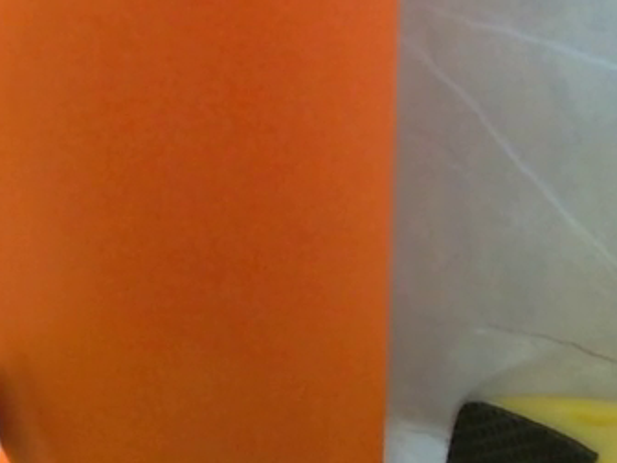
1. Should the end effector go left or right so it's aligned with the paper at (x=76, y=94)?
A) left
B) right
A
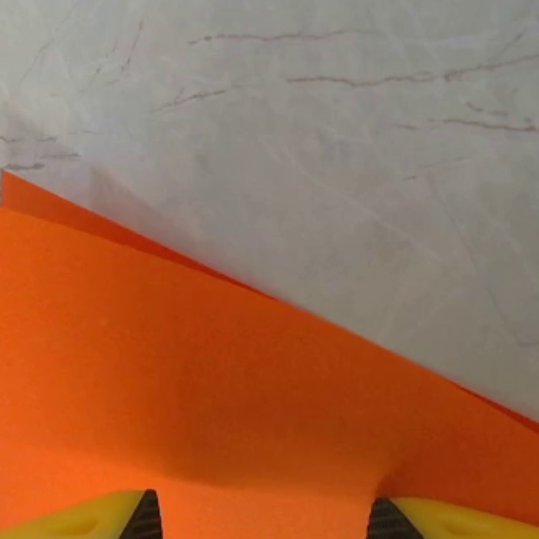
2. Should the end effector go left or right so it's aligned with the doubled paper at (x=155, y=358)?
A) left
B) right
A
